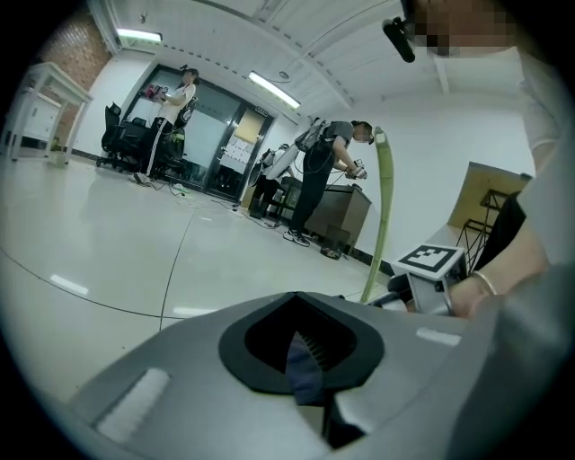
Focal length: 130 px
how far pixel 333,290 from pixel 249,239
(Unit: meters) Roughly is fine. 0.53 meters.
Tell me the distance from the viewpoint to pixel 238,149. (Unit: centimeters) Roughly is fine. 281 centimeters.
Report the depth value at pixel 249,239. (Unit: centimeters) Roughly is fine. 77 centimeters.
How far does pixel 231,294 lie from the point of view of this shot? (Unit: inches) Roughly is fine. 11 inches.
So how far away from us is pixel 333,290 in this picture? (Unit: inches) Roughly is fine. 20 inches.
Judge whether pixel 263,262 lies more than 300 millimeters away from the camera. Yep.
